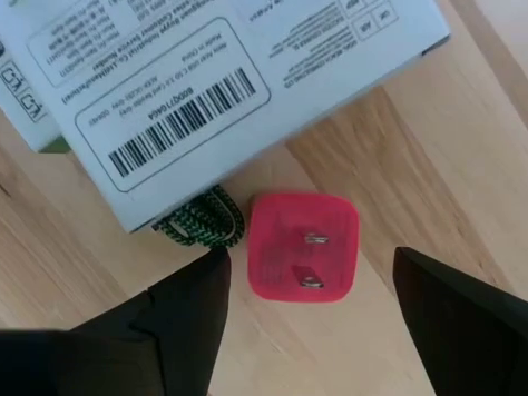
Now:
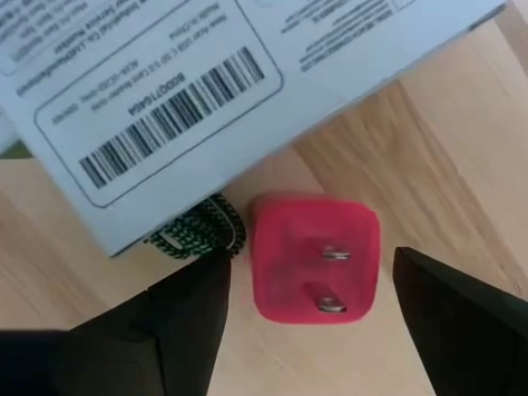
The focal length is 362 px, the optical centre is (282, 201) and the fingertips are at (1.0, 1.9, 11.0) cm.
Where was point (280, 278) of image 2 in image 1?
[271, 261]
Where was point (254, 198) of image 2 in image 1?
[254, 193]
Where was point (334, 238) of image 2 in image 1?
[319, 227]
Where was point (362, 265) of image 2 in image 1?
[343, 251]
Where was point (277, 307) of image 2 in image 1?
[269, 286]
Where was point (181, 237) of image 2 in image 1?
[187, 225]
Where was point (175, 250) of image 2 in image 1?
[182, 237]
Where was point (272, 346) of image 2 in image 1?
[264, 324]
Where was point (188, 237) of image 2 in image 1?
[194, 226]
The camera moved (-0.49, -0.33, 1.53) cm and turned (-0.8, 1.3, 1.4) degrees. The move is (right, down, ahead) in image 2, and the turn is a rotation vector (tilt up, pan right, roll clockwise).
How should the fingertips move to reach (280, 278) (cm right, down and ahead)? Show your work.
Match in image 1: (271, 261)
Lens distortion: small
Corrected for the turn = (271, 261) rotated by (0.8, -1.3, -1.4) degrees = (264, 256)
Shift in y = 256 - 278 = -22 px
Pixels from centre = 256 - 201 = 55 px
Depth = (focal length × move down - pixels from centre × move ahead) / shift = (362 × (-0.33) - 55 × 1.53) / (-22) = (-119.46 - 84.15) / (-22) = -203.61 / (-22) = 9.3 cm
Right of the camera = (x - centre x) × depth / focal length = (280 - 282) × 9.3 / 362 = -0.1 cm
Down from the camera = (y - centre y) × depth / focal length = (278 - 201) × 9.3 / 362 = 2.0 cm
From the fingertips = (right, down, depth) - fingertips = (-0.1, 2.0, 9.3) - (1.0, 1.9, 11.0) = (-1.1, 0.1, -1.7) cm
Between the fingers? yes
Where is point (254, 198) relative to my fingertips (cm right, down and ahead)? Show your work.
Match in image 1: (254, 193)
Lens distortion: small
Corrected for the turn = (254, 193) rotated by (0.8, -1.3, -1.4) degrees = (245, 189)
Shift in x = 245 - 254 = -9 px, too small to triangulate
Estimated depth ≈ 12.8 cm
Right of the camera = (x - centre x) × depth / focal length = (254 - 282) × 12.8 / 362 = -1.0 cm
Down from the camera = (y - centre y) × depth / focal length = (198 - 201) × 12.8 / 362 = -0.1 cm
From the fingertips = (right, down, depth) - fingertips = (-1.0, -0.1, 12.8) - (1.0, 1.9, 11.0) = (-2.0, -2.0, 1.8) cm
Between the fingers? no
